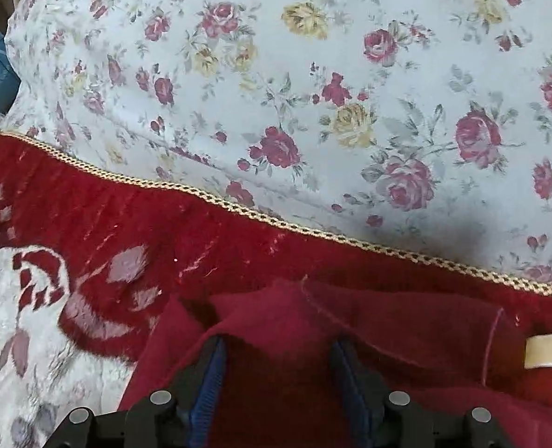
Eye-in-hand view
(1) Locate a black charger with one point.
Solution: no black charger in this image
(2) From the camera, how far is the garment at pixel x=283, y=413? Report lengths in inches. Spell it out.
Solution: four inches
